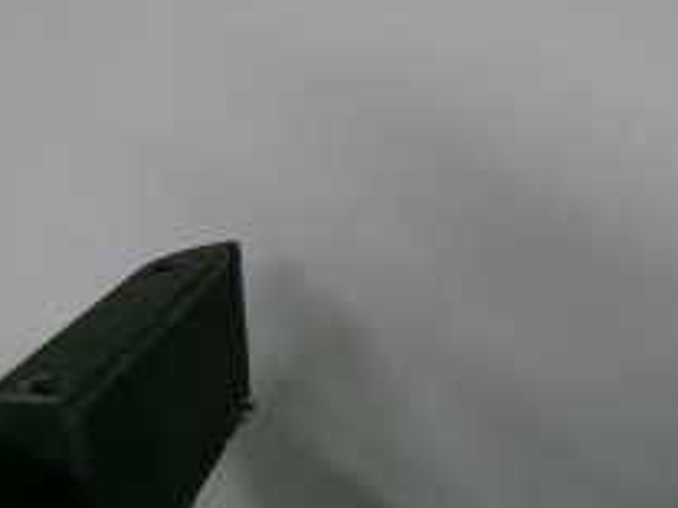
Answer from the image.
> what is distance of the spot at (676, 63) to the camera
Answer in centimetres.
12.8
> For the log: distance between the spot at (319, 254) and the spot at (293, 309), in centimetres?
1.1
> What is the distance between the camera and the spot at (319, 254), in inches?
5.4
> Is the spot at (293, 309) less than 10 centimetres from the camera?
No.
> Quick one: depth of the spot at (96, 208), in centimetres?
15.3
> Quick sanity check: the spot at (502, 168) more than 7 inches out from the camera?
No.
